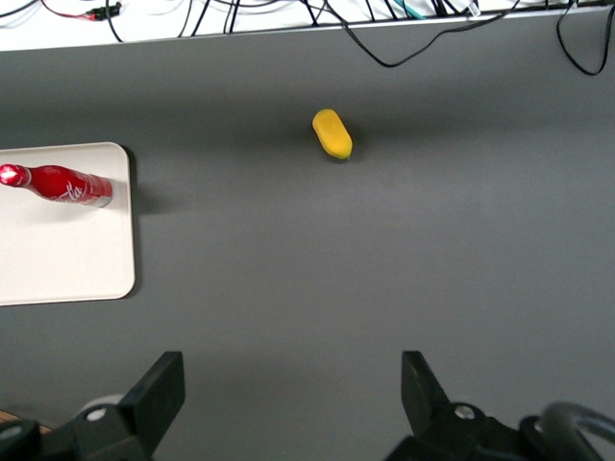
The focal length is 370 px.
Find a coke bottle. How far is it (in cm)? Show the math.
Location: (56, 182)
Endpoints: (51, 200), (60, 167)
Span in the image = √((60 - 51)² + (200 - 167)²) = 34 px
Actual span ≈ 4.9 cm
Distance from the camera = focal length × actual span / span in the image = 370 × 4.9 / 34 = 53.3 cm
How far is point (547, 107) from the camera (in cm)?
62.6
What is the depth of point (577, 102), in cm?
62.5
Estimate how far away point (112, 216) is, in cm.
63.4
